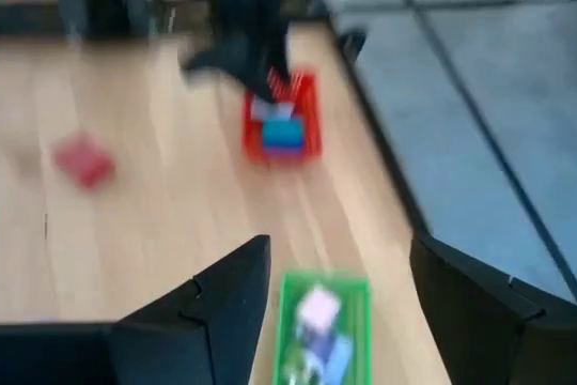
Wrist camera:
Should a helper move the green basket at 346,285 left or right, as seen here, to put it in line with the gripper?

left

Left or right: which way does the red block at 82,159 travel to reach the green basket at 346,285 in this shot?

right

Measured from the red block at 82,159, is the green basket at 346,285 up or down in the camera frame?

down

